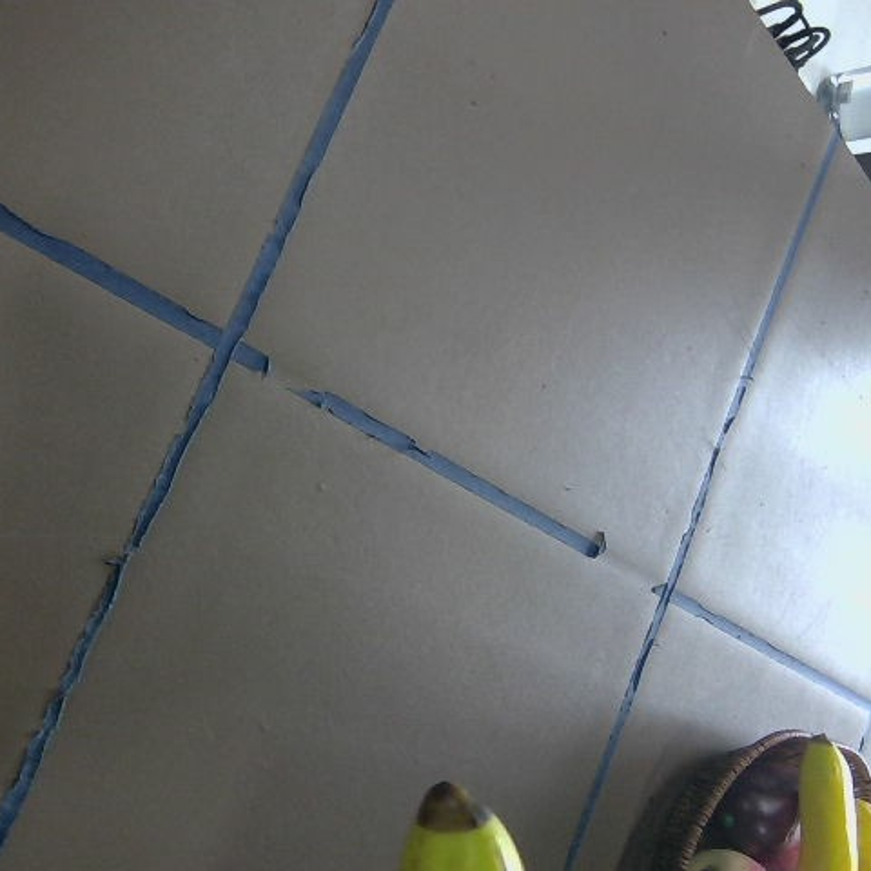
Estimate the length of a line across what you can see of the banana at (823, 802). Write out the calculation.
True size ≈ 3.7 cm
Edges: (801, 802), (853, 802)
Size in the image = 853 − 801 = 52 px
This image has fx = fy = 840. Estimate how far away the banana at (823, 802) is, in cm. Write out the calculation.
Depth = focal length × true size ÷ size in the image = 840 × 3.7 ÷ 52 = 59.8 cm
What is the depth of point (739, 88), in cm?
59.5
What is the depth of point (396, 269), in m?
0.443
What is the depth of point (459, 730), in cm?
50.9
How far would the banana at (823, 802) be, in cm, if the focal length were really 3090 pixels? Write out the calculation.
Depth = focal length × true size ÷ size in the image = 3090 × 3.7 ÷ 52 = 219.9 cm
